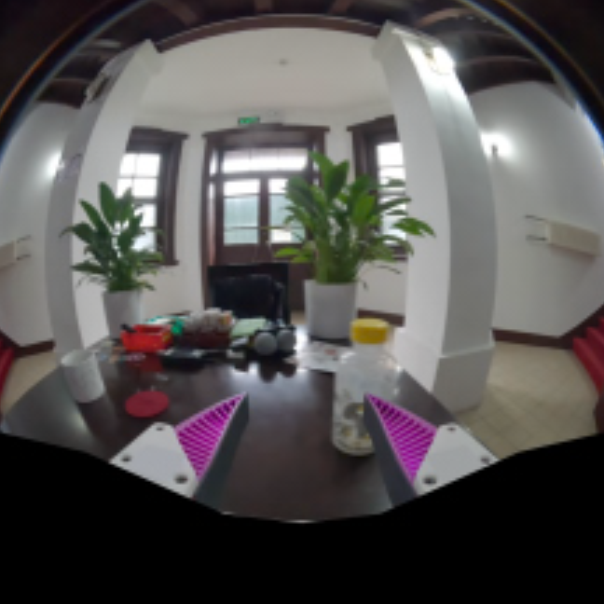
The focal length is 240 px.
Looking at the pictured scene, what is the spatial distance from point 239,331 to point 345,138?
371.2 centimetres

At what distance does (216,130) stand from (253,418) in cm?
410.7

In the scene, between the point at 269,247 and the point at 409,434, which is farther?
the point at 269,247

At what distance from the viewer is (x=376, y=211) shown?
65.9 cm

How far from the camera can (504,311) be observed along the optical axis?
7.095 ft

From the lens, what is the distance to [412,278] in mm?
1412

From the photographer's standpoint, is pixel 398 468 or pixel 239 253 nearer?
pixel 398 468

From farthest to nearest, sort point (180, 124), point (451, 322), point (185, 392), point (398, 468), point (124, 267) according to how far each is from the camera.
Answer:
point (180, 124) > point (451, 322) > point (124, 267) > point (185, 392) > point (398, 468)

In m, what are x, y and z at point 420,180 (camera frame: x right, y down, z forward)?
(0.686, -0.702, 1.164)

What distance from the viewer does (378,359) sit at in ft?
0.759

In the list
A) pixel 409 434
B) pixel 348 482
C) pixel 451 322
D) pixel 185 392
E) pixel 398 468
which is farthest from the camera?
pixel 451 322

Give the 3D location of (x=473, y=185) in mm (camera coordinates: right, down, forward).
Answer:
(937, -632, 963)

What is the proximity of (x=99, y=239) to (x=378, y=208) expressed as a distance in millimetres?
876

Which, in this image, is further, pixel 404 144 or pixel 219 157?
pixel 219 157

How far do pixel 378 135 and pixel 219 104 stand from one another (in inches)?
98.58

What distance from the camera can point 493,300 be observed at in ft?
3.642

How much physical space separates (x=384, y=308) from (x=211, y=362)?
3.206 m

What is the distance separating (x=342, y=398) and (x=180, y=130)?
4.356m

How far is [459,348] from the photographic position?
1.144m

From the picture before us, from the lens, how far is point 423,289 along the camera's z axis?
1.297 m

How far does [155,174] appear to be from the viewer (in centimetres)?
301.4

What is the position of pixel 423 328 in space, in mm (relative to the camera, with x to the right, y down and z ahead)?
(715, 156, 1310)

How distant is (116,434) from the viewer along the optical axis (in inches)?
9.31
